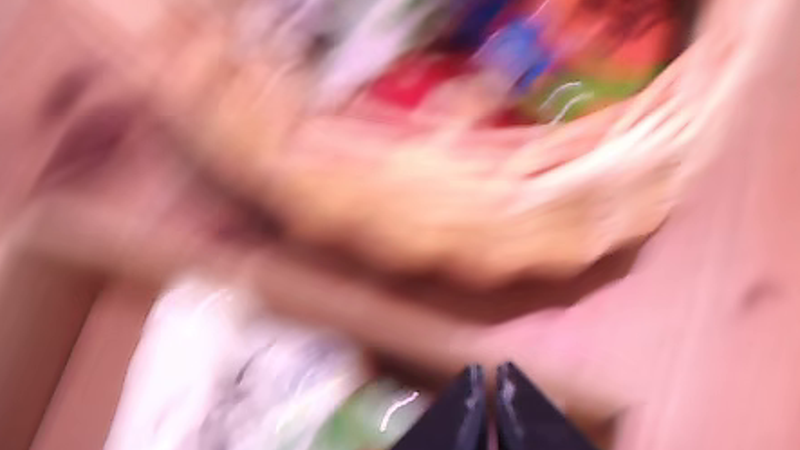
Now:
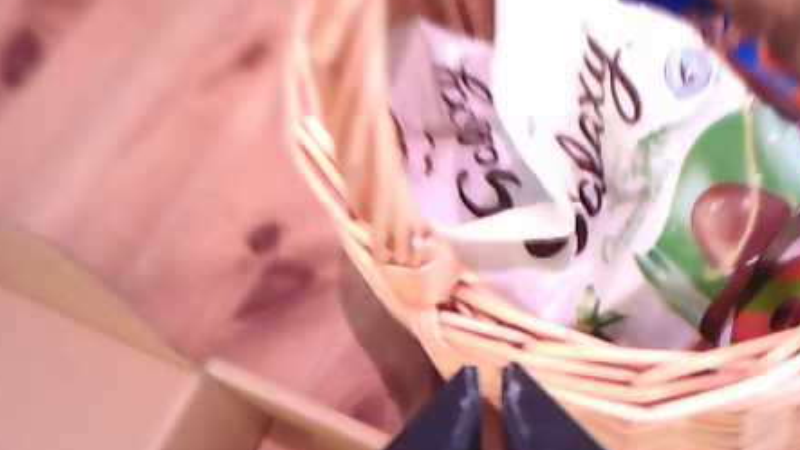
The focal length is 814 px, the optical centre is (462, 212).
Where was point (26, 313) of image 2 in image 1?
out of view
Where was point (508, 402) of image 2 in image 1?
on the gripper
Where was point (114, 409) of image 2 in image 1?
out of view
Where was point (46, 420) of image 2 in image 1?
out of view
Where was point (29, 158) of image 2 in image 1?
out of view
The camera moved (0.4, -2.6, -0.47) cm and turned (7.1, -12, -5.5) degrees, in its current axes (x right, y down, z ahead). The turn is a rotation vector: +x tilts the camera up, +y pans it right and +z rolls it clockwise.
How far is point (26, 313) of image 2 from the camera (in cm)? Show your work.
Match in image 1: out of view, so can't triangulate
Depth ~ 30.3 cm
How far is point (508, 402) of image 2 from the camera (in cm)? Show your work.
Match in image 1: it moves with the camera, so can't triangulate
Depth ~ 11.5 cm
